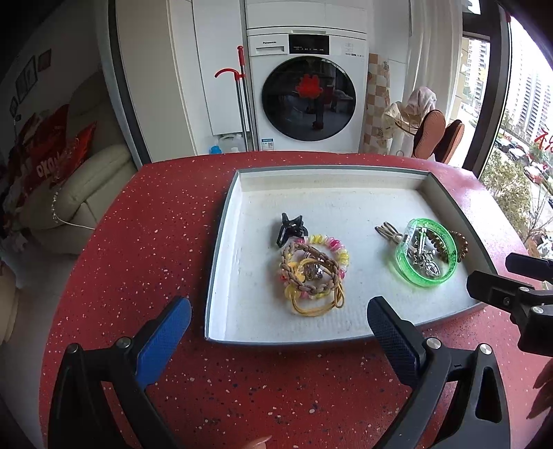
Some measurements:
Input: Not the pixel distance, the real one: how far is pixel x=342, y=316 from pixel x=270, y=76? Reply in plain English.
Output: The real-world distance between pixel x=342, y=316 and pixel x=270, y=76 is approximately 110cm.
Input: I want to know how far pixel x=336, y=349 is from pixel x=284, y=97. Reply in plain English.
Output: The 3D distance between pixel x=336, y=349 and pixel x=284, y=97 comes to 112cm.
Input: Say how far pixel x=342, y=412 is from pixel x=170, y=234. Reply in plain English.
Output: Between pixel x=342, y=412 and pixel x=170, y=234, the distance is 26cm.
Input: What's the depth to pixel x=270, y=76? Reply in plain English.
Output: Judging by eye, pixel x=270, y=76 is 84cm from the camera.
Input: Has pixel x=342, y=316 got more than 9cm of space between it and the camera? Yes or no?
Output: Yes.
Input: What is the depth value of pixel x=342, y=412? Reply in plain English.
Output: Relative to the camera, pixel x=342, y=412 sits at a depth of 11cm.
